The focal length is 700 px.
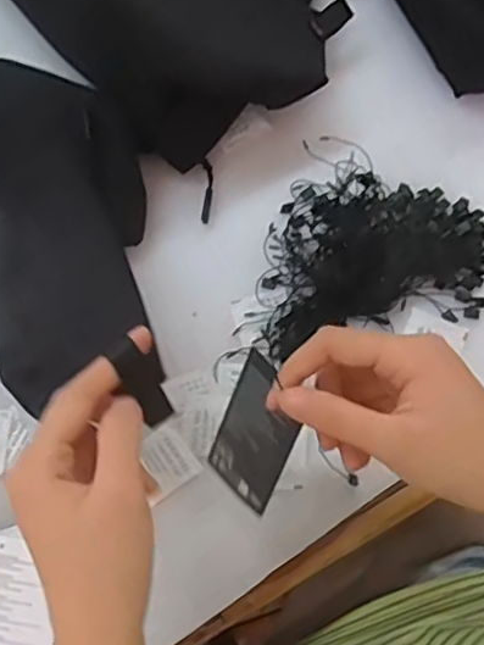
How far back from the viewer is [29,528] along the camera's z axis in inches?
11.18

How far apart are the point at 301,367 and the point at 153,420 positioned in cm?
7.6

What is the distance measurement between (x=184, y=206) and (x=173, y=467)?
0.608 feet

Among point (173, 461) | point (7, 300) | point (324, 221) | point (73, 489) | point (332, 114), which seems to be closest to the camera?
point (73, 489)

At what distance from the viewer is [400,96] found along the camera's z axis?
1.746ft

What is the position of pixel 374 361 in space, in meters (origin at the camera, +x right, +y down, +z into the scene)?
(0.062, 0.019, 0.330)

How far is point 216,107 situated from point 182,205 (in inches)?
2.64

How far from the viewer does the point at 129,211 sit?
47.8 cm

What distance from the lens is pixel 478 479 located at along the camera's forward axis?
31.6cm

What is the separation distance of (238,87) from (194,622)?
1.187 ft

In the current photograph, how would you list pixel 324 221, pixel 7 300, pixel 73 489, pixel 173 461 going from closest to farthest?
pixel 73 489 < pixel 7 300 < pixel 173 461 < pixel 324 221

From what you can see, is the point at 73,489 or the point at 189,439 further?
the point at 189,439

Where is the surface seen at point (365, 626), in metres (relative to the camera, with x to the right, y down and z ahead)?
(0.084, 0.207, 0.455)

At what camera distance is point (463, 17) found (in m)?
0.520

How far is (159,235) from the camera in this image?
19.68 inches

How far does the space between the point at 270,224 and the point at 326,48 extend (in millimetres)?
142

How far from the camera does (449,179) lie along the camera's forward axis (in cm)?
51.7

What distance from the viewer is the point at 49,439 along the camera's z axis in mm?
298

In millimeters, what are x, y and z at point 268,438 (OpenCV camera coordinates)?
(14, 63, 373)

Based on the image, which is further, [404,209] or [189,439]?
[404,209]

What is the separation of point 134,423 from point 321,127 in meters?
0.310

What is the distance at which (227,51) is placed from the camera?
1.563ft

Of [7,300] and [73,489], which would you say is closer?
[73,489]
